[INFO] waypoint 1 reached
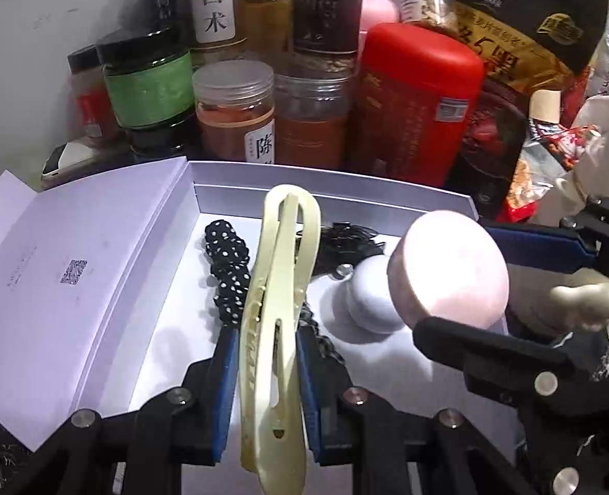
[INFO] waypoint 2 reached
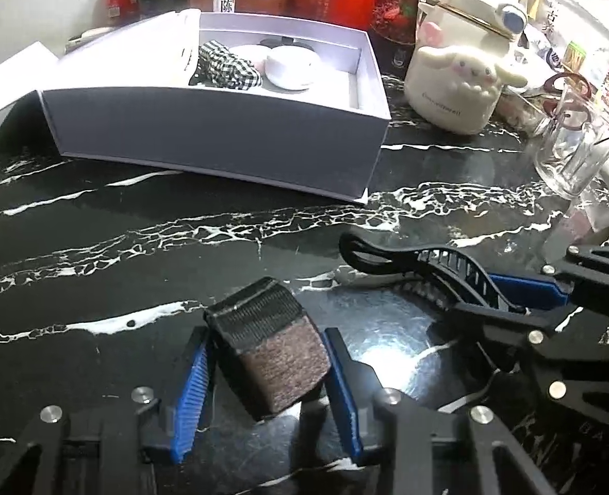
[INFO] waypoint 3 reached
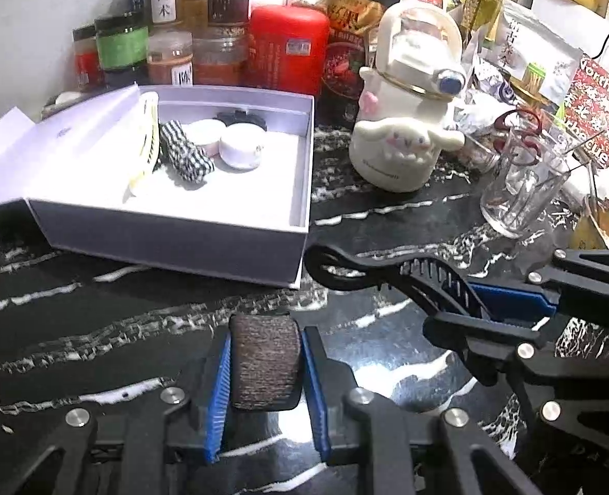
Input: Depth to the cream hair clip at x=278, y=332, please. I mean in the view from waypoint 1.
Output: 111 millimetres, roughly.
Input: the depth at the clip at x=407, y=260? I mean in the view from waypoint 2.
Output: 149 millimetres from the camera.
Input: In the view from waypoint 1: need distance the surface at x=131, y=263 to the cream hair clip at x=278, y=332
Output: 107 millimetres
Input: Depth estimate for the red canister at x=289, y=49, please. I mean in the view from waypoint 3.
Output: Depth: 319 millimetres.
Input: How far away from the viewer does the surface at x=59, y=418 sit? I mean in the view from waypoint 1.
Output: 101 millimetres, roughly.
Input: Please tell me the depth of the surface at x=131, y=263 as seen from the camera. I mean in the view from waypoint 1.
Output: 164 millimetres from the camera.
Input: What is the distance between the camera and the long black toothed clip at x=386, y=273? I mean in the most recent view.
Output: Estimated at 136 millimetres.
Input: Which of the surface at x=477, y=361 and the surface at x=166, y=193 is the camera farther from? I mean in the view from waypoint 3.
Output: I think the surface at x=166, y=193.
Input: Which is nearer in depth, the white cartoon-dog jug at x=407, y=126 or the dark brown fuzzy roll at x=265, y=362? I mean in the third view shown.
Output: The closer one is the dark brown fuzzy roll.
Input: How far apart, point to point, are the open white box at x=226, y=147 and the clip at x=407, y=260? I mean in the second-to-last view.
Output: I'd say 115 millimetres.
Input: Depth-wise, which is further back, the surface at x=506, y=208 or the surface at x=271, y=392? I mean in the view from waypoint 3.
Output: It would be the surface at x=506, y=208.
